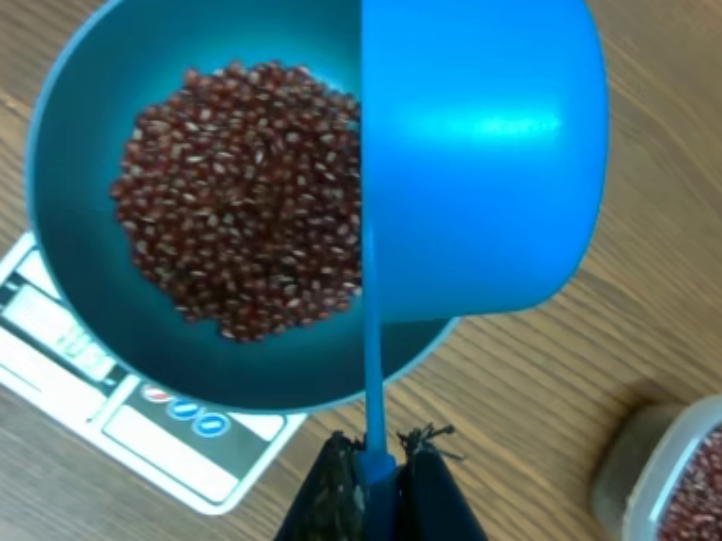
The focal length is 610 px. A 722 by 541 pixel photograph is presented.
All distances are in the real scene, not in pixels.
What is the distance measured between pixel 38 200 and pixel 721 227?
1.252 ft

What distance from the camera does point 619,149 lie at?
14.33 inches

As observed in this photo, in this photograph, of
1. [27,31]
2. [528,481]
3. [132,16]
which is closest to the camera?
[132,16]

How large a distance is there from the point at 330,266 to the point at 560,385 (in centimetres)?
16.9

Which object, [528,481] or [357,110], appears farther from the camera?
[528,481]

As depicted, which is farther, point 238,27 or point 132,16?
point 238,27

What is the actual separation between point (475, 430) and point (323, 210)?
0.160m

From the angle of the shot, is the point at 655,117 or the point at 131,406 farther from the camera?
the point at 655,117

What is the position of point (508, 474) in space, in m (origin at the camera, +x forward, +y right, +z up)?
(0.351, 0.085, -0.117)

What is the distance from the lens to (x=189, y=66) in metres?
0.263

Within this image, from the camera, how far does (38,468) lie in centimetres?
30.1

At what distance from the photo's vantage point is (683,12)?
0.373 meters

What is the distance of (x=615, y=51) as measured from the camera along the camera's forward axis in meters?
0.363

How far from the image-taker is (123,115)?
0.831 ft

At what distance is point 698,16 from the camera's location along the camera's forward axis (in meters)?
0.375

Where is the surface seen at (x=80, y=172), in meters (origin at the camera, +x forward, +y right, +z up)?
(0.235, -0.105, 0.037)

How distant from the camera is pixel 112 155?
0.255 m

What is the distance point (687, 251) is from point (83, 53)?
13.74 inches

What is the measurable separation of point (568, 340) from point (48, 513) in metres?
0.287

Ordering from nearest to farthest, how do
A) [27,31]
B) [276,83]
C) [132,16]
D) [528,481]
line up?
[132,16]
[276,83]
[27,31]
[528,481]

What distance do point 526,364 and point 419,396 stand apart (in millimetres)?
67

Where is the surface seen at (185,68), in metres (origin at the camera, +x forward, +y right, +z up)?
(0.262, -0.074, 0.086)

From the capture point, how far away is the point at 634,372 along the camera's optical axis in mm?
368
